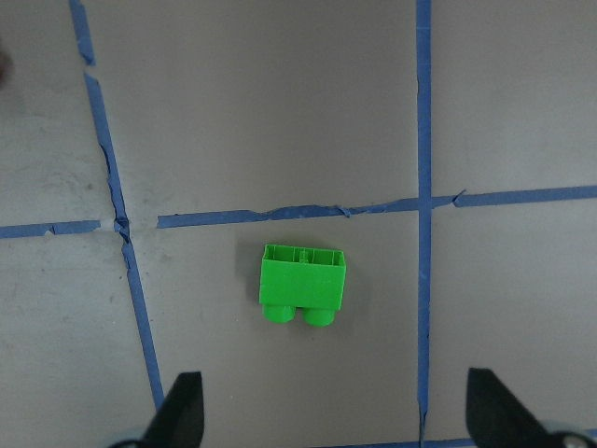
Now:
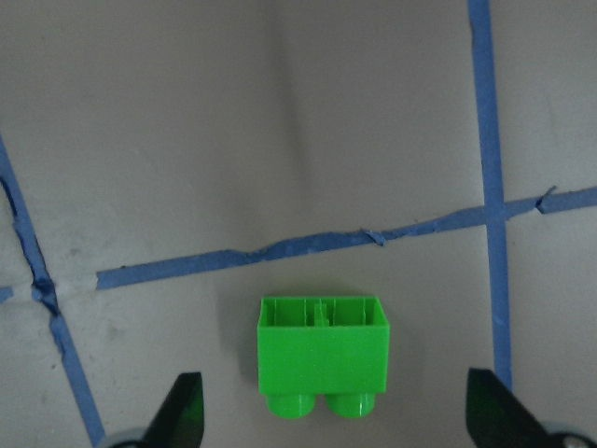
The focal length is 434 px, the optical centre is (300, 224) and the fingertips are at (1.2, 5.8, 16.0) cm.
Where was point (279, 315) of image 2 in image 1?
[276, 255]
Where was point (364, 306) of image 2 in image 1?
[333, 256]
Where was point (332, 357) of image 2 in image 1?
[308, 283]
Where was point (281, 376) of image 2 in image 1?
[274, 292]
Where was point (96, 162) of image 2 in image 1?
[166, 144]
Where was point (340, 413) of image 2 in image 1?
[310, 322]
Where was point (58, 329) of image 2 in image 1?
[127, 252]
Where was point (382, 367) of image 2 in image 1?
[340, 293]
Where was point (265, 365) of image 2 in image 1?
[264, 284]
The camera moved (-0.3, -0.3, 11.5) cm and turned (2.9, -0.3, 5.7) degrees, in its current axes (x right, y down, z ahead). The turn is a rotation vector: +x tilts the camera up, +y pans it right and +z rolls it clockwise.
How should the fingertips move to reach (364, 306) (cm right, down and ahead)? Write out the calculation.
In image 1: (333, 256)
Lens distortion: small
Without the rotation = (333, 256) rotated by (-2.9, 0.3, -5.7) degrees = (340, 275)
Disparity in y = 275 - 306 = -31 px
Pixels from centre = 275 - 224 = 51 px
Depth = (focal length * move down - pixels from centre * move ahead) / disparity = (434 * (-0.3) - 51 * 11.5) / (-31) = (-130.2 - 586.5) / (-31) = -716.7 / (-31) = 23.1 cm
Right of the camera = (x - centre x) * depth / focal length = (364 - 300) * 23.1 / 434 = 3.4 cm
Down from the camera = (y - centre y) * depth / focal length = (306 - 224) * 23.1 / 434 = 4.4 cm
Offset = (right, down, depth) - fingertips = (3.4, 4.4, 23.1) - (1.2, 5.8, 16.0) = (2.2, -1.4, 7.1) cm
Between the fingers? no
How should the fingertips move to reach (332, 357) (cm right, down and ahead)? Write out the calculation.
In image 1: (308, 283)
Lens distortion: small
Without the rotation = (308, 283) rotated by (-2.9, 0.3, -5.7) degrees = (317, 304)
Disparity in y = 304 - 357 = -53 px
Pixels from centre = 304 - 224 = 80 px
Depth = (focal length * move down - pixels from centre * move ahead) / disparity = (434 * (-0.3) - 80 * 11.5) / (-53) = (-130.2 - 920) / (-53) = -1050.2 / (-53) = 19.8 cm
Right of the camera = (x - centre x) * depth / focal length = (332 - 300) * 19.8 / 434 = 1.5 cm
Down from the camera = (y - centre y) * depth / focal length = (357 - 224) * 19.8 / 434 = 6.1 cm
Offset = (right, down, depth) - fingertips = (1.5, 6.1, 19.8) - (1.2, 5.8, 16.0) = (0.3, 0.3, 3.8) cm
Between the fingers? no
